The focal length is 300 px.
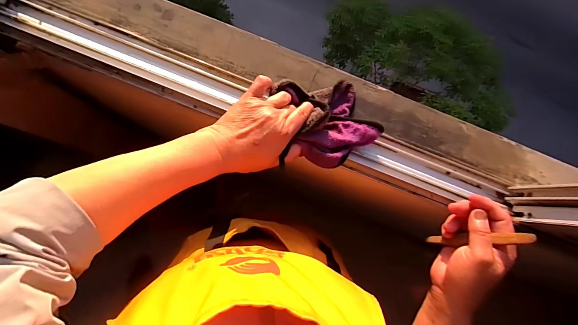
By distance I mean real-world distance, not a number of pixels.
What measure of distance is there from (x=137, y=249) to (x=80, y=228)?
2.764 feet

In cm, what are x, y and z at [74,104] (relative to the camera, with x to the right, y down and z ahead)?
(-40.6, -10.9, 56.3)

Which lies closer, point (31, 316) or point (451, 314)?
point (31, 316)

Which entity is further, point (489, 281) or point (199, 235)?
point (199, 235)

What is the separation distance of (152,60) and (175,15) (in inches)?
3.05

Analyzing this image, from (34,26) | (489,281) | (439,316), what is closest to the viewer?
(489,281)

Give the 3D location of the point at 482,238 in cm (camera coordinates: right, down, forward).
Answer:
(22.8, 8.9, 35.1)

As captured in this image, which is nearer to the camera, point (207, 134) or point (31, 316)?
point (31, 316)

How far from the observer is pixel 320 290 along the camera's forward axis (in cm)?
29.0

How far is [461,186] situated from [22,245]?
21.05 inches

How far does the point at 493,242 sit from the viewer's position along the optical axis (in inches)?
13.95

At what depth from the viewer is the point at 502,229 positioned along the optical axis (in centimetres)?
36.1

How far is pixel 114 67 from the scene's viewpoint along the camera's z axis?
1.420ft

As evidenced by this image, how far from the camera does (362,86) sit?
1.554ft

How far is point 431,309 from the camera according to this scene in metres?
0.390

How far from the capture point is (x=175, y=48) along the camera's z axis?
454 mm

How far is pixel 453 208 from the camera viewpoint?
384 millimetres

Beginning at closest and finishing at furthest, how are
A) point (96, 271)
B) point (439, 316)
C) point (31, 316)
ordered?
point (31, 316) < point (439, 316) < point (96, 271)

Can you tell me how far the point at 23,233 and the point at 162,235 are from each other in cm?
88.2

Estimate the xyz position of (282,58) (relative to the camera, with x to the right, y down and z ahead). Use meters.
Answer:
(-0.010, -0.163, 0.465)

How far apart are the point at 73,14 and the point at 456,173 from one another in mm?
638

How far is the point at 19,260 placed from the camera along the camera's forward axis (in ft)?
0.729

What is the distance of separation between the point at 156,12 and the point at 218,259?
15.31 inches
